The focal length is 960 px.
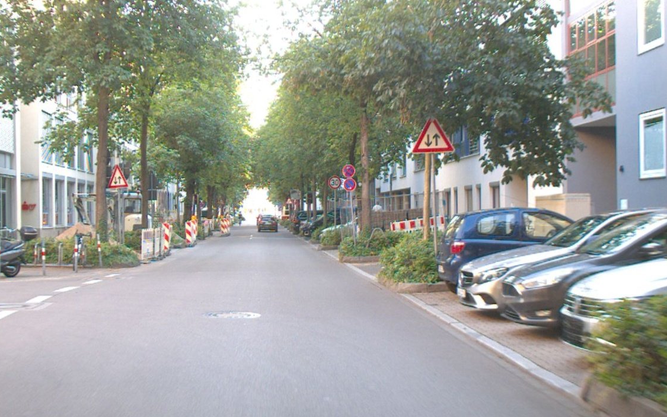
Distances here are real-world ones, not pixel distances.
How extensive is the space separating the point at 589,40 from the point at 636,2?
395cm

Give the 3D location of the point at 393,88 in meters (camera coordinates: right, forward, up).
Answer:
(1.21, 19.64, 2.33)

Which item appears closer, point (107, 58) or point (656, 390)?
point (656, 390)

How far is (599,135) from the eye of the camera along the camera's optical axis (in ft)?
97.1

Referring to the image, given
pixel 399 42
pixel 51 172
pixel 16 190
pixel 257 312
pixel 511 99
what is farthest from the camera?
pixel 51 172

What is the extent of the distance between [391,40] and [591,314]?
1000 centimetres

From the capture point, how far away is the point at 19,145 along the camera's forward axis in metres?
42.5

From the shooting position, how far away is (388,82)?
1961cm

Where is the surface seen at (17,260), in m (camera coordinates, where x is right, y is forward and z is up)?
(-8.21, 24.41, -1.30)

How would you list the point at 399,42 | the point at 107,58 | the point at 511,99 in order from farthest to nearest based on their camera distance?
1. the point at 107,58
2. the point at 511,99
3. the point at 399,42

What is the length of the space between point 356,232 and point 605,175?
431 inches

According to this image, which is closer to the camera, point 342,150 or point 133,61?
point 133,61

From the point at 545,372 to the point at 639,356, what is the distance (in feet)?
7.15

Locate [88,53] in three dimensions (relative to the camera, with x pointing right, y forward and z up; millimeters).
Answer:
(-6629, 25474, 4002)

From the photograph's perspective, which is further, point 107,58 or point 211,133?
point 211,133

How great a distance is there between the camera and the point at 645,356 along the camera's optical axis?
291 inches

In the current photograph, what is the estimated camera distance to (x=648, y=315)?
8.17 meters

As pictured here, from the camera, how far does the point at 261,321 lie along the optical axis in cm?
1311

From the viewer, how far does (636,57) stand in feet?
78.8

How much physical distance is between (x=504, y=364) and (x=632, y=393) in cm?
282

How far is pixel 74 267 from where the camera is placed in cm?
2800

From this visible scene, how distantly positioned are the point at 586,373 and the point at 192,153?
4764cm

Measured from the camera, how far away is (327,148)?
5172 cm
